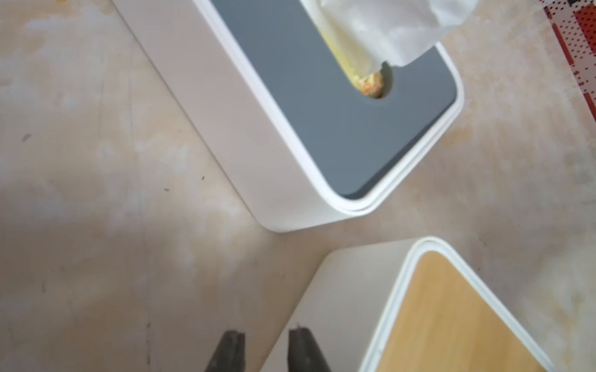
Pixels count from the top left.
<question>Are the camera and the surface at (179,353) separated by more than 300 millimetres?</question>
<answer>No.</answer>
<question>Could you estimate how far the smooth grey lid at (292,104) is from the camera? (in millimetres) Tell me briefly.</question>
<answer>About 109 millimetres.</answer>
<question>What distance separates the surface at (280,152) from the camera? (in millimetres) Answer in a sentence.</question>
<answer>The depth is 106 millimetres.</answer>
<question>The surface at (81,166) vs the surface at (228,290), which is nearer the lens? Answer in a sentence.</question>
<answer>Pretty sure it's the surface at (81,166).</answer>
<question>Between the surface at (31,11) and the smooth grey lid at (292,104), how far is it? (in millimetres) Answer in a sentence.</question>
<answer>My estimate is 127 millimetres.</answer>
